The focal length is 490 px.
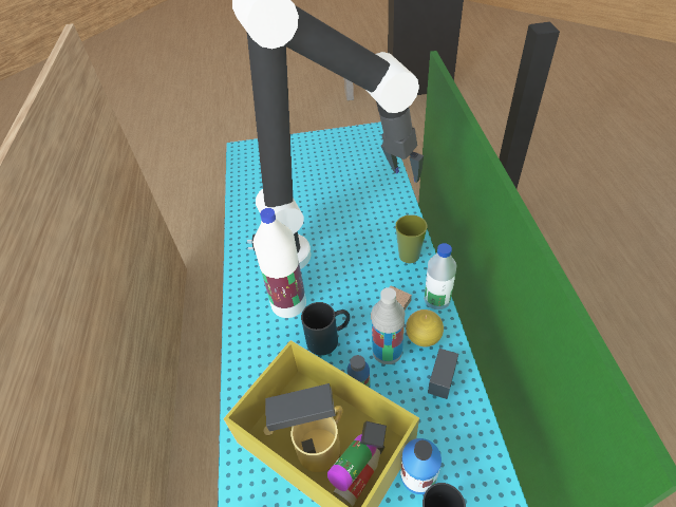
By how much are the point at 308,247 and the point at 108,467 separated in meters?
0.72

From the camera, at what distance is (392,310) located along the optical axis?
969mm

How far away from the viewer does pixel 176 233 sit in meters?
2.30

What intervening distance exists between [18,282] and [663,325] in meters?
2.03

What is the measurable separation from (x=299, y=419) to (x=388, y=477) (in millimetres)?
187

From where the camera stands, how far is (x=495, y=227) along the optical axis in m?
1.22

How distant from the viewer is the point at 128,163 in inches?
63.96

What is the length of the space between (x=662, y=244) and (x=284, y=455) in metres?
1.89

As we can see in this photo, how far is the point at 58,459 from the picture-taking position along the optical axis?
38.91 inches

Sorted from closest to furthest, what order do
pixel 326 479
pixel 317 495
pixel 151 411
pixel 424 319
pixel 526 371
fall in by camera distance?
pixel 317 495, pixel 326 479, pixel 424 319, pixel 526 371, pixel 151 411

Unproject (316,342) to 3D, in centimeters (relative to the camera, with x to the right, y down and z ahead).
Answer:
(-4.8, 19.6, 108.2)

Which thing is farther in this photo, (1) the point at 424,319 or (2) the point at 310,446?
(1) the point at 424,319

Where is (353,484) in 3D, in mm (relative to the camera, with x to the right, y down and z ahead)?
(28, 419, 893)

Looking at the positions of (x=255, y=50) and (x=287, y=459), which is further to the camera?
(x=287, y=459)

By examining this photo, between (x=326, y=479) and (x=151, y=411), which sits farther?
(x=151, y=411)

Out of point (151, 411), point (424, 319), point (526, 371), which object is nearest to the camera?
point (424, 319)

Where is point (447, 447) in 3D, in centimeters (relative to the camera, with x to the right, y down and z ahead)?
(21.5, 38.1, 96.9)

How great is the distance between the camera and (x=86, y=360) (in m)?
1.16

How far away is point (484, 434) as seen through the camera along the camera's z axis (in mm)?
981

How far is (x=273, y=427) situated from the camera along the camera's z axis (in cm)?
91.2

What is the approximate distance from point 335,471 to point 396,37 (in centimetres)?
241.0

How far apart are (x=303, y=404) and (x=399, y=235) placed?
486 millimetres

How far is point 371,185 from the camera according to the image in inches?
58.98
